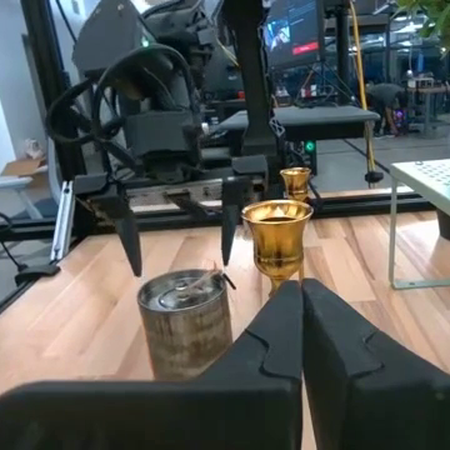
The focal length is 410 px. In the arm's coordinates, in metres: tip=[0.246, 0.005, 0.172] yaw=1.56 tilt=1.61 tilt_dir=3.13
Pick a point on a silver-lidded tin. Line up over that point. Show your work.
Silver-lidded tin: pixel (183, 299)
Going straight down, the gripper lands: below the picture
Gap right in the picture: about -0.085 m
Gap up in the picture: about 0.205 m
Picture right, in the arm's axes = (cos(yaw), sin(yaw)) = (cos(1.56), sin(1.56)) = (0.011, 1.000)
Picture up, in the arm's axes = (-sin(yaw), cos(yaw)) = (-1.000, 0.011)
Move = gap right * picture right + gap up * picture up = -0.085 * (0.011, 1.000) + 0.205 * (-1.000, 0.011) = (-0.206, -0.083) m
New position = tip + move = (0.246, 0.005) + (-0.206, -0.083) = (0.040, -0.078) m
Distance to move = sqrt((-0.206)^2 + (-0.083)^2) = 0.222 m
Lined up already (within 0.02 m)? 0.222 >= 0.02, so no
